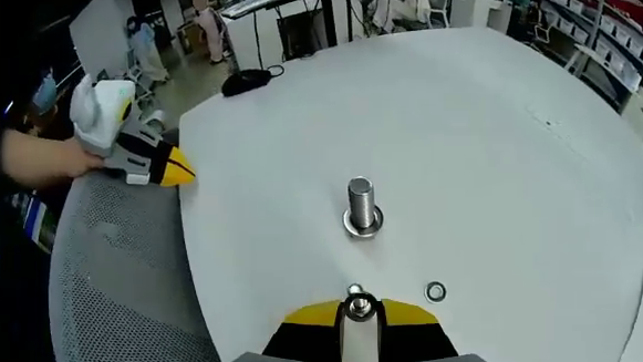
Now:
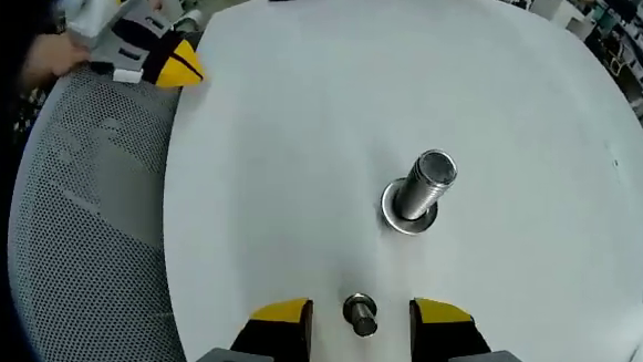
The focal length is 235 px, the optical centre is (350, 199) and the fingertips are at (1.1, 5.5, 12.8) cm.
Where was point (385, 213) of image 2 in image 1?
[348, 228]
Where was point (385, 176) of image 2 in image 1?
[344, 205]
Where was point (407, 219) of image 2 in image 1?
[365, 227]
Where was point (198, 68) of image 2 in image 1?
[190, 167]
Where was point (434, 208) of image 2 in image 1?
[378, 211]
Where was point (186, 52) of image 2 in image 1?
[178, 157]
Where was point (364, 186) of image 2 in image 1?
[330, 214]
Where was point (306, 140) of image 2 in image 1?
[283, 197]
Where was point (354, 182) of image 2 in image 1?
[324, 215]
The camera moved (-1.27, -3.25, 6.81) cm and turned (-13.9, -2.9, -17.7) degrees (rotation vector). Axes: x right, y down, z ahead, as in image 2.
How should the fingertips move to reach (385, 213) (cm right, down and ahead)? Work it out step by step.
Match in image 1: (348, 228)
Lens distortion: small
Without the rotation = (348, 228) rotated by (13.9, 2.9, 17.7) degrees = (360, 171)
Shift in y = 171 - 213 = -42 px
Pixels from centre = 171 - 199 = -28 px
Depth = (focal length * move down - pixels from centre * move ahead) / shift = (235 * (-3.25) - (-28) * 6.81) / (-42) = (-763.75 - (-190.68)) / (-42) = -573.07 / (-42) = 13.6 cm
Right of the camera = (x - centre x) * depth / focal length = (385 - 350) * 13.6 / 235 = 2.0 cm
Down from the camera = (y - centre y) * depth / focal length = (213 - 199) * 13.6 / 235 = 0.8 cm
Offset = (right, down, depth) - fingertips = (2.0, 0.8, 13.6) - (1.1, 5.5, 12.8) = (0.9, -4.7, 0.8) cm
If I closed now, would that point be between the fingertips? no
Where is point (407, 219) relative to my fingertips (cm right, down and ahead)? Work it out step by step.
Match in image 1: (365, 227)
Lens distortion: small
Without the rotation = (365, 227) rotated by (13.9, 2.9, 17.7) degrees = (376, 176)
Shift in y = 176 - 219 = -43 px
Pixels from centre = 176 - 199 = -23 px
Depth = (focal length * move down - pixels from centre * move ahead) / shift = (235 * (-3.25) - (-23) * 6.81) / (-43) = (-763.75 - (-156.63)) / (-43) = -607.12 / (-43) = 14.1 cm
Right of the camera = (x - centre x) * depth / focal length = (407 - 350) * 14.1 / 235 = 3.4 cm
Down from the camera = (y - centre y) * depth / focal length = (219 - 199) * 14.1 / 235 = 1.2 cm
Offset = (right, down, depth) - fingertips = (3.4, 1.2, 14.1) - (1.1, 5.5, 12.8) = (2.3, -4.3, 1.3) cm
If I closed now, would that point be between the fingertips? no
